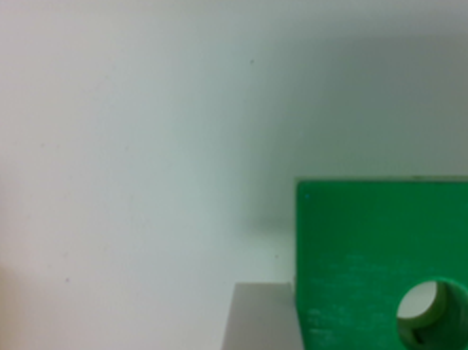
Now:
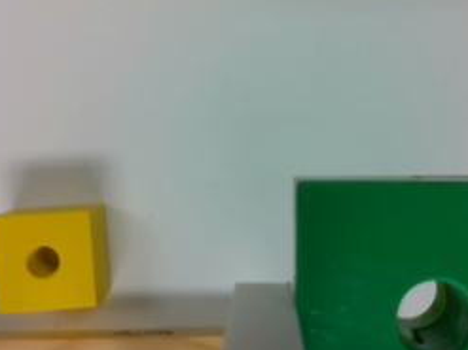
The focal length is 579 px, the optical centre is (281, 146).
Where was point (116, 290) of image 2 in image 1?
out of view
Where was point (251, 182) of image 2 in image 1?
[259, 223]
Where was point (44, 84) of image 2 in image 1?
out of view
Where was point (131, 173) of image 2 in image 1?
[28, 203]
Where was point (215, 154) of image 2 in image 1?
[192, 169]
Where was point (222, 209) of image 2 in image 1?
[204, 273]
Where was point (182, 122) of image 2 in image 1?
[131, 106]
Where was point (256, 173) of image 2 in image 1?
[270, 205]
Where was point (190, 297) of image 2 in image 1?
out of view
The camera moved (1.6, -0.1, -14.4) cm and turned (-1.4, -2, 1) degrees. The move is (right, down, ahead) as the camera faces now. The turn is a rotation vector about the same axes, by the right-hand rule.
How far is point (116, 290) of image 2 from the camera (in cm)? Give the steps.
Match in image 1: out of view, so can't triangulate
Depth ≈ 31.1 cm
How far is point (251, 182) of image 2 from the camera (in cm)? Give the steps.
Match in image 1: (259, 223)
Lens distortion: small
Corrected for the turn = (259, 223) rotated by (1.4, 2, -1) degrees = (280, 209)
Parallax in x = 280 - 251 = 29 px
Pixels from centre = 280 - 281 = -1 px
Depth = (focal length · move right - pixels from centre · move ahead) / parallax = (579 · 1.6 - (-1) · (-14.4)) / 29 = (926.4 - 14.4) / 29 = 912 / 29 = 31.4 cm
